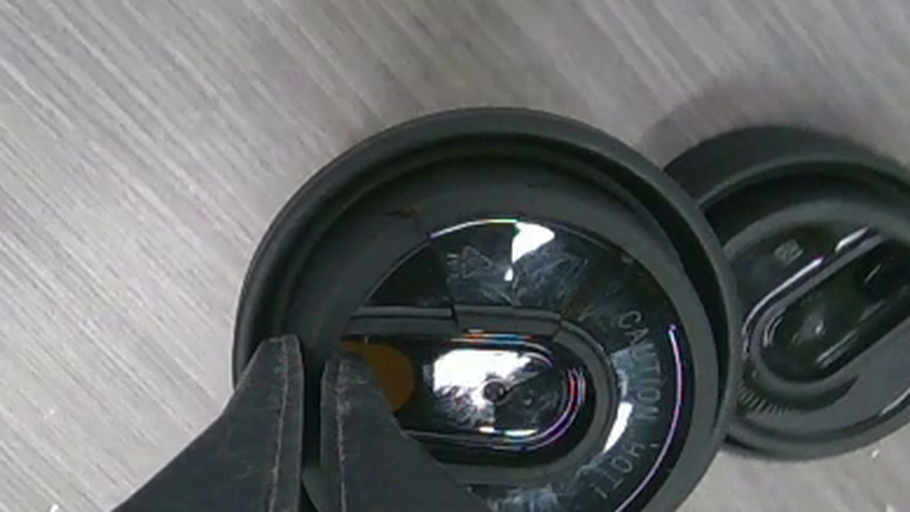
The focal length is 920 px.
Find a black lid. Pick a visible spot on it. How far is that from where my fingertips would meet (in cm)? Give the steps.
Where the fingertips would meet: pixel (311, 369), depth ≈ 14.9 cm
Black lid: pixel (852, 258), depth ≈ 22.2 cm
Ahead = object depth − fingertip depth = 22.2 − 14.9 = 7.3 cm
Right of the fingertips ≈ 13.1 cm
Down from the fingertips ≈ -1.8 cm
Total distance = √(ahead² + right² + down²) = √(7.3² + 13.1² + (-1.8)²) = 15.1 cm
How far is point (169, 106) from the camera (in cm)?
25.9
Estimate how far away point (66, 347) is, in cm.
27.7
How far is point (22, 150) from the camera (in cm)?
26.2
